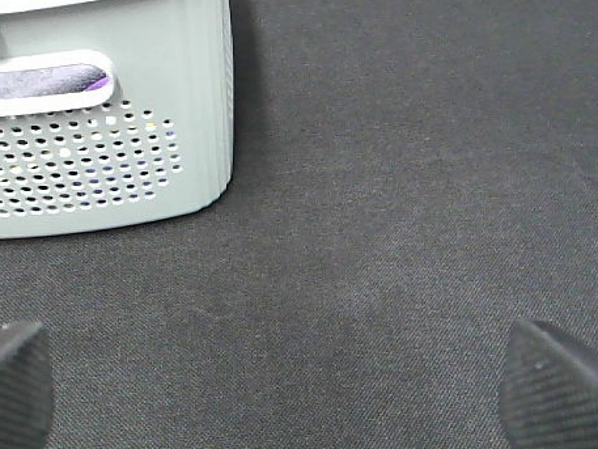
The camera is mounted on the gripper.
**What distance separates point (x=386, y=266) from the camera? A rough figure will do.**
410 millimetres

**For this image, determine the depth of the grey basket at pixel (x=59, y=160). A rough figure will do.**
357 millimetres

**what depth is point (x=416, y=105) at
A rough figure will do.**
499 millimetres

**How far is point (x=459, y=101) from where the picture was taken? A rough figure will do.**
501 millimetres

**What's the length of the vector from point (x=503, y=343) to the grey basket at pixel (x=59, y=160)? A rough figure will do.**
272 millimetres

